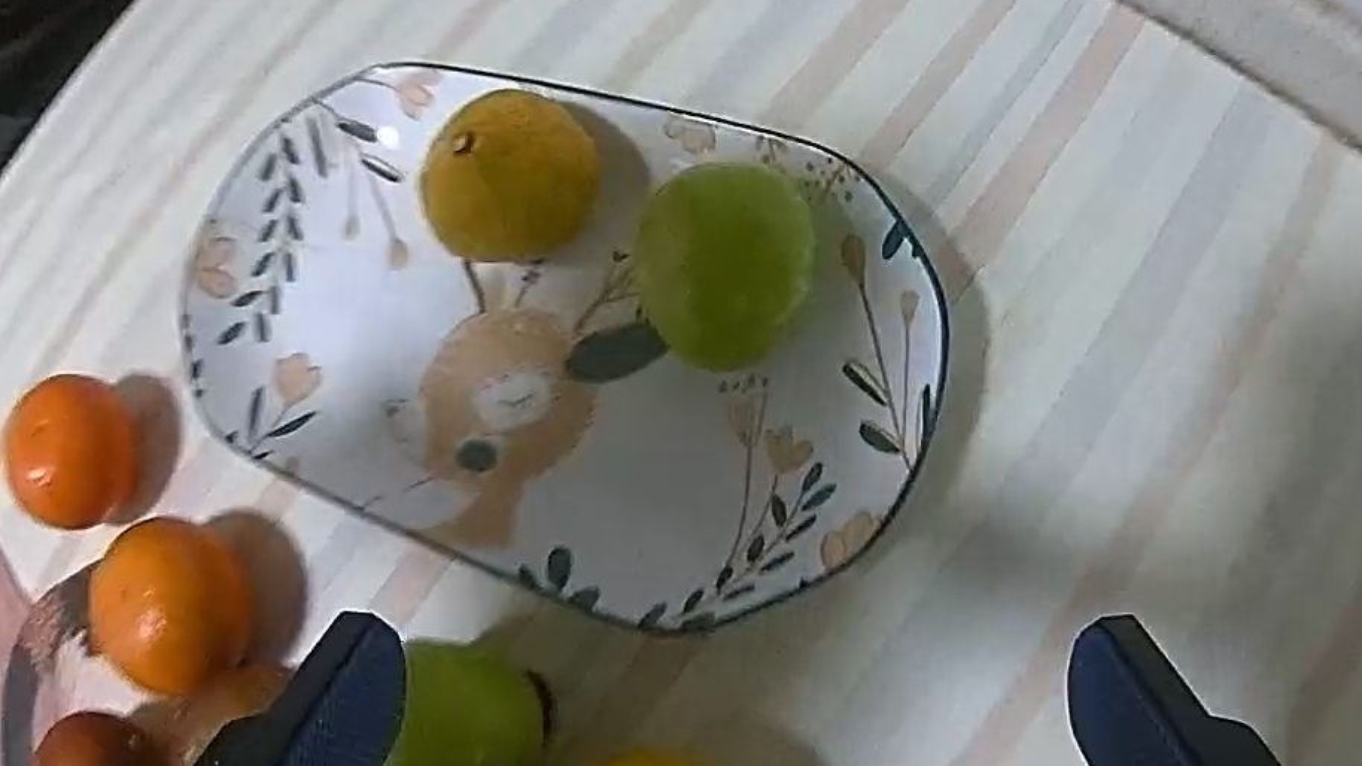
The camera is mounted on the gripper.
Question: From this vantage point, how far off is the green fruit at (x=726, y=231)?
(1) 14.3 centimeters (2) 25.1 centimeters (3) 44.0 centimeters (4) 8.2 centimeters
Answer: 2

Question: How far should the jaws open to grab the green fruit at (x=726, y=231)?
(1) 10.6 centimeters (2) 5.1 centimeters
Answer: 2

